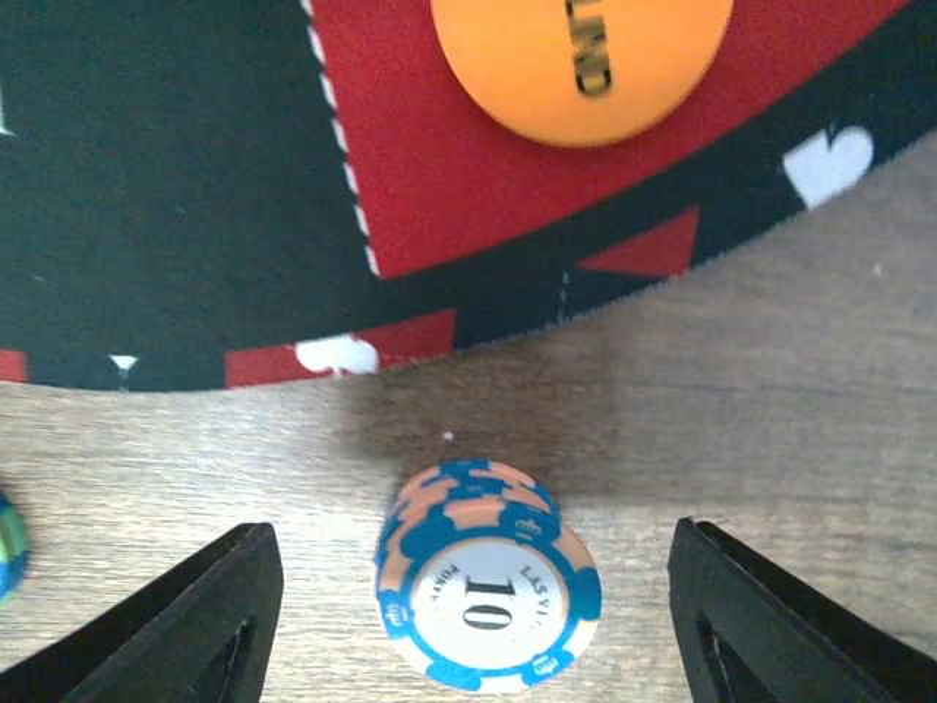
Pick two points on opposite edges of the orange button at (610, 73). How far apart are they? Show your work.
Physical size ≈ 4.1 cm
Opposite edges: (456, 73), (704, 73)
Apparent size = 704 − 456 = 248 px
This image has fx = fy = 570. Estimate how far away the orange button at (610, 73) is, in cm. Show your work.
Distance = focal length × physical size / apparent size = 570 × 4.1 / 248 = 9.4 cm
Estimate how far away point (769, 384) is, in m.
0.114
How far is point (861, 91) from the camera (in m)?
0.097
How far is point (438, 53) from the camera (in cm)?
9.7
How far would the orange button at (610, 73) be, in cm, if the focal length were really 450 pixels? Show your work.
Distance = focal length × physical size / apparent size = 450 × 4.1 / 248 = 7.4 cm
